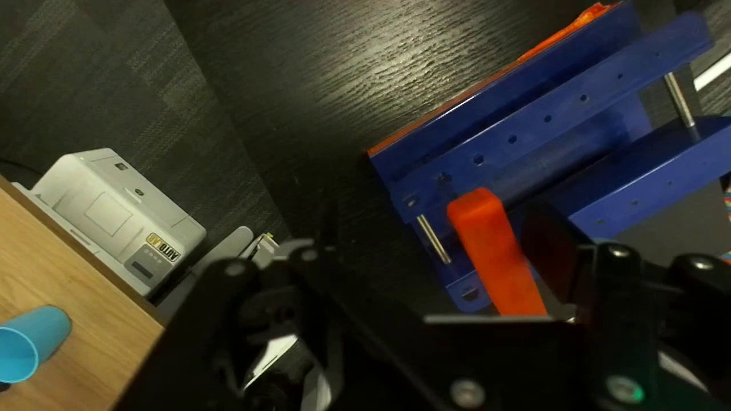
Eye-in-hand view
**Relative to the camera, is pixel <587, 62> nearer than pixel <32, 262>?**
yep

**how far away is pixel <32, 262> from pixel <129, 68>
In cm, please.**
78.0 centimeters

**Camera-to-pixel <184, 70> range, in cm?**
120.0 centimeters

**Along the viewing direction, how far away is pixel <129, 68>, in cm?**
119.5 centimeters

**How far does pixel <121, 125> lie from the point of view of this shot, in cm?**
123.4 centimeters

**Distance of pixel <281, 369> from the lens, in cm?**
138.9 centimeters

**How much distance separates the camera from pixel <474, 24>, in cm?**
29.5 centimeters

